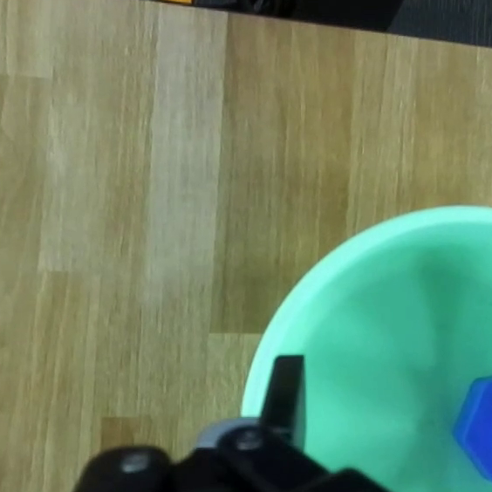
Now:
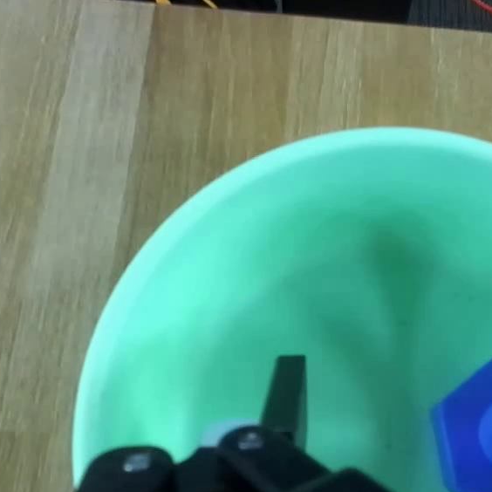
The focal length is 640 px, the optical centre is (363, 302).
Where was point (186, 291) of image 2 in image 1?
[302, 329]
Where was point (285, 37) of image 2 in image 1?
[348, 54]
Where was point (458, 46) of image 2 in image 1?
out of view
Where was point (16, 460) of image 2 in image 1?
[154, 436]
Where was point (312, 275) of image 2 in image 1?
[377, 286]
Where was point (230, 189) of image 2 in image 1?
[348, 264]
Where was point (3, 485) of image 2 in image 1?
hidden
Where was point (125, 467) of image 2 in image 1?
on the gripper
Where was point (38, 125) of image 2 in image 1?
[133, 142]
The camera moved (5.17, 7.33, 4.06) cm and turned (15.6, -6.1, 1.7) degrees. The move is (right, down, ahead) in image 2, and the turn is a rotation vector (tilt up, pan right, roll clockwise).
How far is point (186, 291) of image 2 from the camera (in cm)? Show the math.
Same point in image 1: (302, 329)
Lens distortion: small
With the camera's turn undone = (302, 329) rotated by (-15.6, 6.1, -1.7) degrees = (373, 511)
Disparity in y = 511 - 291 = 220 px
Pixels from centre = 511 - 302 = 209 px
Depth = (focal length · move down - pixels from centre · move ahead) / disparity = (640 · 7.33 - 209 · 4.06) / 220 = (4691.2 - 848.54) / 220 = 3842.66 / 220 = 17.5 cm
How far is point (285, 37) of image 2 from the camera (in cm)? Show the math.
Same point in image 1: (348, 54)
Lens distortion: small
With the camera's turn undone = (348, 54) rotated by (-15.6, 6.1, -1.7) degrees = (411, 239)
Disparity in y = 239 - 37 = 202 px
Pixels from centre = 239 - 302 = -63 px
Depth = (focal length · move down - pixels from centre · move ahead) / disparity = (640 · 7.33 - (-63) · 4.06) / 202 = (4691.2 - (-255.78)) / 202 = 4946.98 / 202 = 24.5 cm
